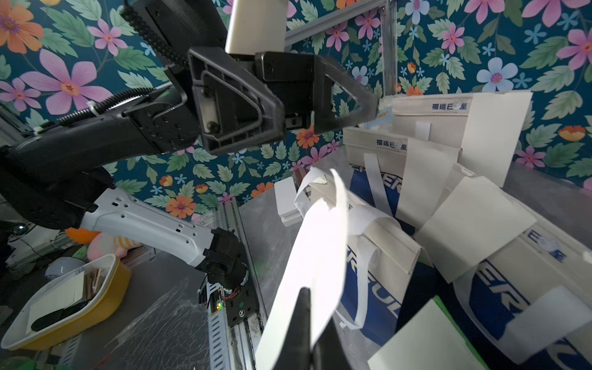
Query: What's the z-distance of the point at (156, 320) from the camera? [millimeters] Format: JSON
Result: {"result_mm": 521}
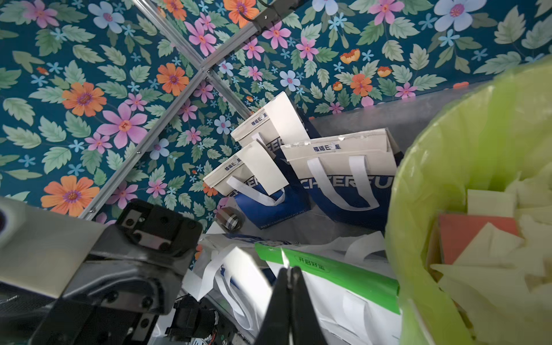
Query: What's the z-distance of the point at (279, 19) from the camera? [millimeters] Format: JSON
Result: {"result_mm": 574}
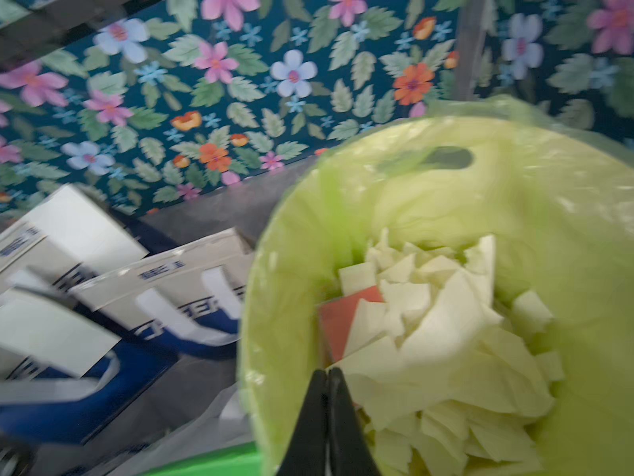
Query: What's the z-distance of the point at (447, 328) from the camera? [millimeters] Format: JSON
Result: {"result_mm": 268}
